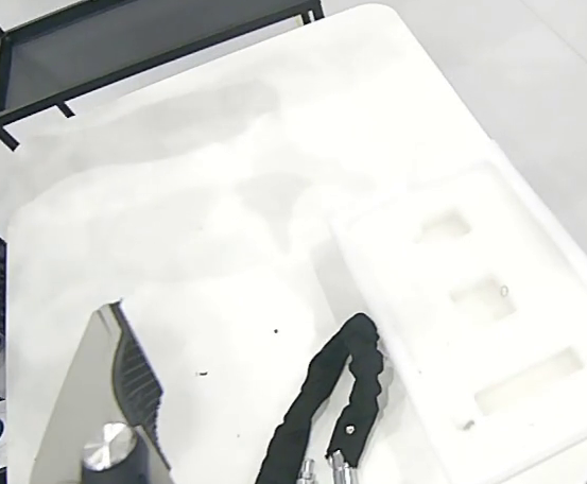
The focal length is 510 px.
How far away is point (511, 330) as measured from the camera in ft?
1.387

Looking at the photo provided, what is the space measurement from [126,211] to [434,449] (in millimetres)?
474

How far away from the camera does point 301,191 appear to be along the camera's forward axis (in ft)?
2.024

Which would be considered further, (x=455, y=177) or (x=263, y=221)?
(x=263, y=221)

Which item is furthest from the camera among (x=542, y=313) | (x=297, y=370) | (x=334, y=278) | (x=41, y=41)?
(x=41, y=41)

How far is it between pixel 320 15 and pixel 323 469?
1.029 m

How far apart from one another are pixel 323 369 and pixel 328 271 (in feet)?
0.377

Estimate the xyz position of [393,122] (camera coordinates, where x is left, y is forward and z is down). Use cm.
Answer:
(-11.9, 63.2, -15.2)

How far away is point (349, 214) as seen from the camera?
0.533m

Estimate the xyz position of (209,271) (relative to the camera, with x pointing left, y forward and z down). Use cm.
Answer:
(9.4, 59.5, 3.1)

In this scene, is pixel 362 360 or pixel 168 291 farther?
pixel 168 291

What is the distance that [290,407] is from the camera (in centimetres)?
47.3

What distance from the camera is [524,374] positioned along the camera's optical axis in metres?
0.399

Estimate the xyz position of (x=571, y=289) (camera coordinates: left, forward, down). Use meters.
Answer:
(-0.247, 0.419, 0.041)

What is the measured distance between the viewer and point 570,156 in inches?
49.46

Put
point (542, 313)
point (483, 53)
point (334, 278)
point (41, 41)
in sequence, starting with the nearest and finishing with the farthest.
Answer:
point (542, 313)
point (334, 278)
point (41, 41)
point (483, 53)

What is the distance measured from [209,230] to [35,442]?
276 mm

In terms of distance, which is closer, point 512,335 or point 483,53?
point 512,335

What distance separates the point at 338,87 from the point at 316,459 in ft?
1.548

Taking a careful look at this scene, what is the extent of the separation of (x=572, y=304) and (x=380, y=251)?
0.626 feet

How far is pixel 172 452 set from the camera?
1.619ft

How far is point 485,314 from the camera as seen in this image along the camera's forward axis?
0.440m

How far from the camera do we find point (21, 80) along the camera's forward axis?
1.299m
